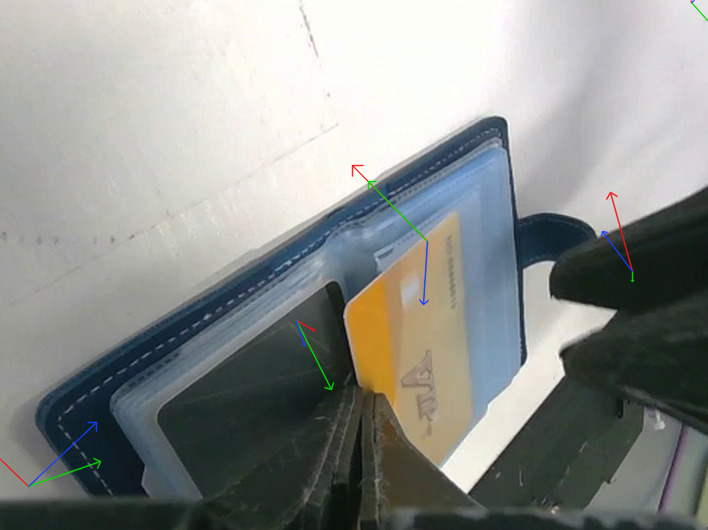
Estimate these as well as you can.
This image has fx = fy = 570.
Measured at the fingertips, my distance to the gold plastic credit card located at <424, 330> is 3.1 centimetres.
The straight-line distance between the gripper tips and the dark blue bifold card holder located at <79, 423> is 6.6 centimetres.
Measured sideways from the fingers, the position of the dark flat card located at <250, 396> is 2.6 centimetres left.
